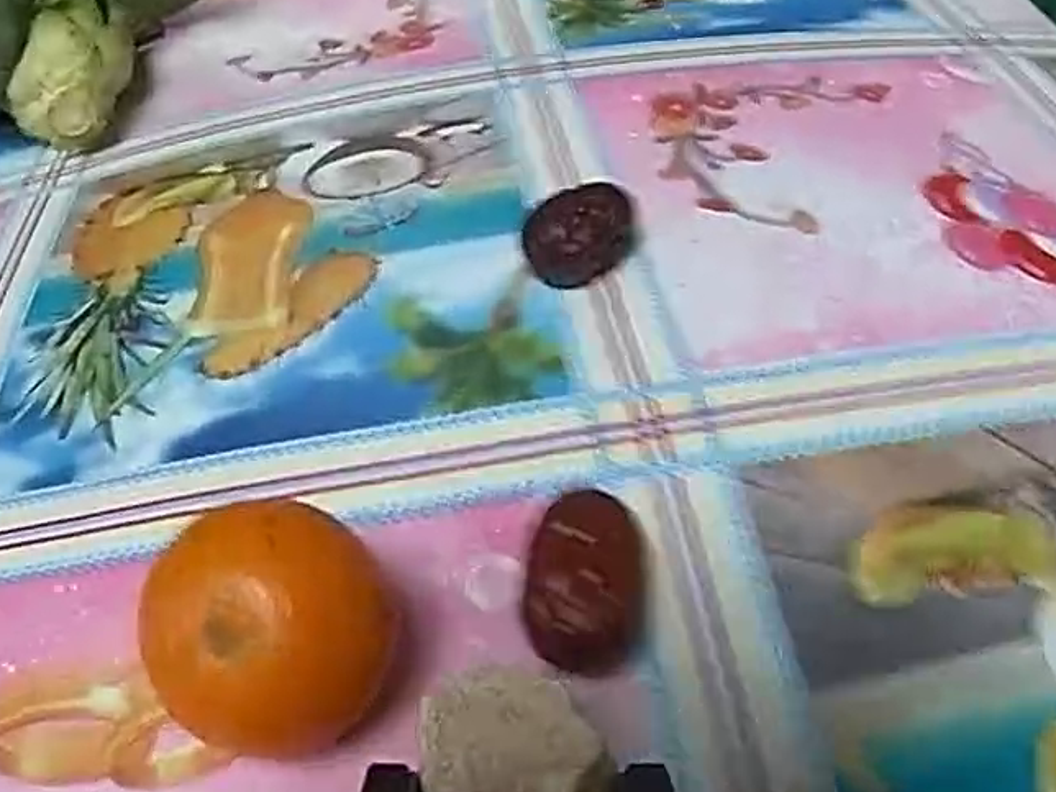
Q: If the orange near (266,625) started tipping sideways toward the red date, which side of the orange near (266,625), left or right as the camera sees it, would need a brace?
A: left
B: right
A: B
Q: With the photo rotated by two full turns, is the orange near (266,625) to the right or left of the beige walnut?
A: right
B: left
A: B
